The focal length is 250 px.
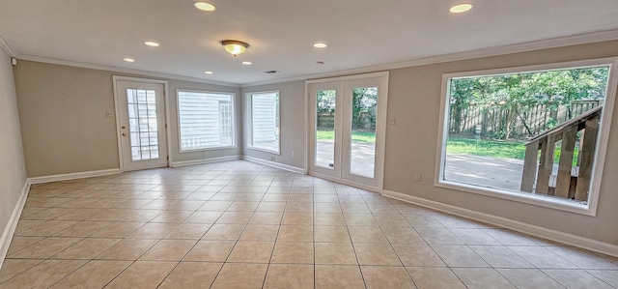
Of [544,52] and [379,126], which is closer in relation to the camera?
[544,52]

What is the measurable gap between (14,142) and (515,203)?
6.71 m

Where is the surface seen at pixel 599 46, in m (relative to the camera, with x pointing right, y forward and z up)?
(2.87, 2.48, 0.96)

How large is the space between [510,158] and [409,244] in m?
1.87

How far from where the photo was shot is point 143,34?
276cm

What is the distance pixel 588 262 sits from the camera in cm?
237

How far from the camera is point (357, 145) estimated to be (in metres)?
4.70

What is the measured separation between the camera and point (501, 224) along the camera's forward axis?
3.12m

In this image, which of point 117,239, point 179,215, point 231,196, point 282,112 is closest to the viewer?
point 117,239

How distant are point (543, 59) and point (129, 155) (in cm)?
707

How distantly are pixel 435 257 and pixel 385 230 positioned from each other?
628 mm

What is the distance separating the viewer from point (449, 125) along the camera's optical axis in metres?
3.60

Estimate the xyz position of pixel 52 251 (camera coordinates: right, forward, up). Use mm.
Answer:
(-2395, 2346, -1001)

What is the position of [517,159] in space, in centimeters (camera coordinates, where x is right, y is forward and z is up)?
(264, 318, -20)

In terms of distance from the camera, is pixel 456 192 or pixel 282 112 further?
pixel 282 112

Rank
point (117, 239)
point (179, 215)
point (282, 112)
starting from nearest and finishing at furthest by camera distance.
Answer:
point (117, 239), point (179, 215), point (282, 112)

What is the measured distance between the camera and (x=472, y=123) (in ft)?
11.4

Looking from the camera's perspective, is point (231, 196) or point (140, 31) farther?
point (231, 196)

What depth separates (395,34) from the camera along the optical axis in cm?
261

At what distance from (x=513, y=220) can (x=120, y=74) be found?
704 centimetres

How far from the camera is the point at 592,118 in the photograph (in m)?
2.65

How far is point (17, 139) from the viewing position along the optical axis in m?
3.80

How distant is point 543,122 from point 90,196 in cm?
625
